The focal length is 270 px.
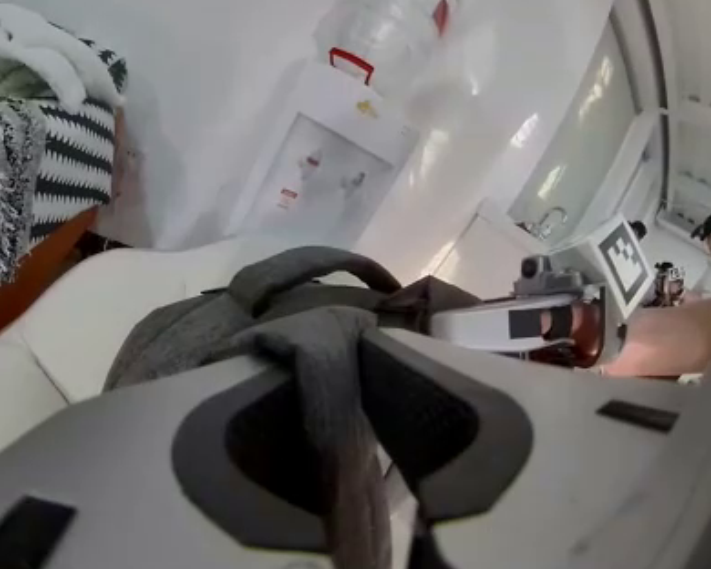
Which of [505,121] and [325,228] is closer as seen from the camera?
[325,228]

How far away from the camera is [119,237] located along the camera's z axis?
0.665 m

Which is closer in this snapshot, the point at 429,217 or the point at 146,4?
the point at 146,4

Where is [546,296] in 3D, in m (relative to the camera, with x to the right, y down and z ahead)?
(0.150, 0.016, 0.202)

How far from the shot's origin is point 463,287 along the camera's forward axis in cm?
124.9

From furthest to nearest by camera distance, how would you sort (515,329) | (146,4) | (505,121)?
(505,121) → (146,4) → (515,329)

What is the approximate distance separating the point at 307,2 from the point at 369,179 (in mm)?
512

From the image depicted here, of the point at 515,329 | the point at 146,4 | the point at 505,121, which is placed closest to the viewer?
the point at 515,329

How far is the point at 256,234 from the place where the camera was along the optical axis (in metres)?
0.532

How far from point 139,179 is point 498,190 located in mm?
1420

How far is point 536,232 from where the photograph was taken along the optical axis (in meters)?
1.395

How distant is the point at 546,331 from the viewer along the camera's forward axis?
186 mm

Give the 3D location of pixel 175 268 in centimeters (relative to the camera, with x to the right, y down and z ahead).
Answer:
(-28.2, -1.2, 38.8)

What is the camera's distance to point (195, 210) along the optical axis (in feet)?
2.321

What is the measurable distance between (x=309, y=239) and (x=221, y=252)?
208 mm

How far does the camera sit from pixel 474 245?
121.2 centimetres

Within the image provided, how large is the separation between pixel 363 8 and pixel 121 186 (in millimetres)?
770

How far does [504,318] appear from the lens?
0.185 metres

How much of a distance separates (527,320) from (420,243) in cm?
101.4

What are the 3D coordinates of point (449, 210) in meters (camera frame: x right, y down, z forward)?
(0.404, -0.299, 1.115)

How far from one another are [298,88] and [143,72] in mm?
462

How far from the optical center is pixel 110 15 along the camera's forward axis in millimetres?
293
